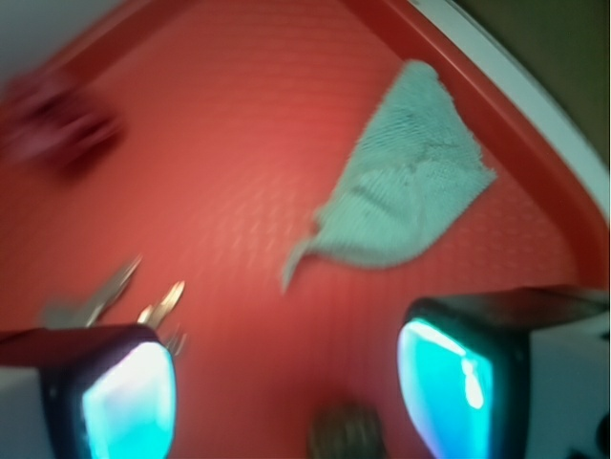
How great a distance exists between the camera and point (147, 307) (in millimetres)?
170

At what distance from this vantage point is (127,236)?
0.176 metres

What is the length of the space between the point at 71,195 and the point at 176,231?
69mm

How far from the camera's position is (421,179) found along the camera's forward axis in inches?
6.59

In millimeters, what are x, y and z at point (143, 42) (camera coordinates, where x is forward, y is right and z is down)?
(192, -93, -122)

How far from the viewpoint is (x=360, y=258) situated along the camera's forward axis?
16.8 centimetres

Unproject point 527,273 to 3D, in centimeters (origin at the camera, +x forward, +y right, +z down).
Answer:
(16.7, 13.2, 2.2)

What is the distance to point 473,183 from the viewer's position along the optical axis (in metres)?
0.168

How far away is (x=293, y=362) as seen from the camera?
165mm

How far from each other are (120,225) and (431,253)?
0.573 ft

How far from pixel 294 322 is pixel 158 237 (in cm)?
8.9

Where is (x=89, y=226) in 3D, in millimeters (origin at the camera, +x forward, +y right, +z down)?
(177, -116, -5)

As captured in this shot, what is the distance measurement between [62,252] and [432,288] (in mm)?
210

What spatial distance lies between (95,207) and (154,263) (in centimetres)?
4.9

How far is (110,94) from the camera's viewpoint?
188 millimetres

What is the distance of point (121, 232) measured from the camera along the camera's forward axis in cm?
17.6

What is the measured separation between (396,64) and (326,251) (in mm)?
123

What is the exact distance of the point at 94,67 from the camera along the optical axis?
18.8 centimetres
